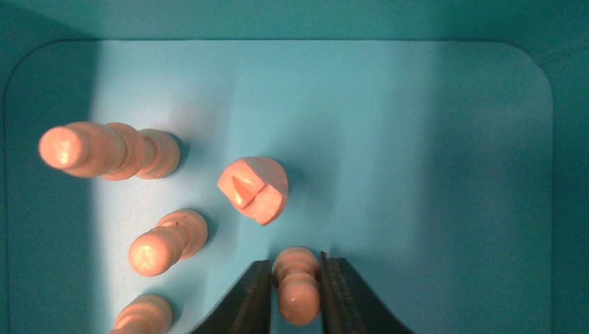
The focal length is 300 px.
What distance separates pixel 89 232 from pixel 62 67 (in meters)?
0.055

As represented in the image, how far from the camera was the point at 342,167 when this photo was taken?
100 mm

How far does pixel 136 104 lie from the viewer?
98 mm

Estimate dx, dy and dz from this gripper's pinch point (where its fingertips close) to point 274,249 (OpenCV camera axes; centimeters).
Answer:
(-0.9, -0.7, 0.5)

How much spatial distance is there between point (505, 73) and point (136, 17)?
0.389 feet

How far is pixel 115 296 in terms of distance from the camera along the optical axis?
9.9cm

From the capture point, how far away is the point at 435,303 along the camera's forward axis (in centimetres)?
10.1

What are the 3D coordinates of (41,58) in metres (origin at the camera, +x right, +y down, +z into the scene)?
(-0.084, -0.037, 0.097)

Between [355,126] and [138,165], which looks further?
[355,126]

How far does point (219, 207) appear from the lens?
9.9 centimetres

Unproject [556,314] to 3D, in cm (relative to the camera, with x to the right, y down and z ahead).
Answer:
(8.8, 4.9, 10.0)

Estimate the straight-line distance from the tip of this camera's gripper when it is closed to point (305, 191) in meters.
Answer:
0.027

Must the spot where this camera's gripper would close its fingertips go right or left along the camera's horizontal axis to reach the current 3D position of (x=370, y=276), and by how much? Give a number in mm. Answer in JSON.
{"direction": "right", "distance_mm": 23}

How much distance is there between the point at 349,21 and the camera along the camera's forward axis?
0.287 ft

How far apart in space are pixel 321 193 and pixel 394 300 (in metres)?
0.044

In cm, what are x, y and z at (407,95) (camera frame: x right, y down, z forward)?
(3.7, -2.5, 10.0)

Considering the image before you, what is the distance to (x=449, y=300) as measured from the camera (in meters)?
0.101

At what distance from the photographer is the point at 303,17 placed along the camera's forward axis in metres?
0.085

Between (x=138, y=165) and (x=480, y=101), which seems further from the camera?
(x=480, y=101)

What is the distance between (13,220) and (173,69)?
0.238 ft

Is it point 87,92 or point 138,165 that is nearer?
point 138,165

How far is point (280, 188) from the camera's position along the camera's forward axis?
0.225ft

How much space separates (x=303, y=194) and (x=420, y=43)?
0.211 feet

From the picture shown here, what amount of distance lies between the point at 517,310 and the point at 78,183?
0.509ft
